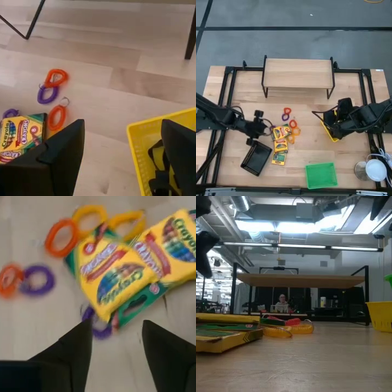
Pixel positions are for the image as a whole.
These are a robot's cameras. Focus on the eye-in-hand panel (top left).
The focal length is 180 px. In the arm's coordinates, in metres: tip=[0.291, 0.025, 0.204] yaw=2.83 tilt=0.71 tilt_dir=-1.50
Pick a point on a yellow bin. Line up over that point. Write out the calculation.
Yellow bin: pixel (145, 147)
Going straight down, the gripper lands at: (152, 141)
Offset right in the image: about -0.013 m
Offset up in the image: about -0.011 m
Image right, in the arm's axes = (cos(yaw), sin(yaw)) = (cos(2.83), sin(2.83)) = (-0.952, 0.307)
Image up, in the arm's axes = (-sin(yaw), cos(yaw)) = (-0.307, -0.952)
Move = offset right * image right + offset up * image up = -0.013 * (-0.952, 0.307) + (-0.011) * (-0.307, -0.952) = (0.016, 0.006) m
Goal = tip + move = (0.291, 0.025) + (0.016, 0.006) = (0.307, 0.031) m
Distance to move = sqrt(0.016^2 + 0.006^2) = 0.017 m
Lined up before the move (within 0.02 m)? 0.017 < 0.02, so yes
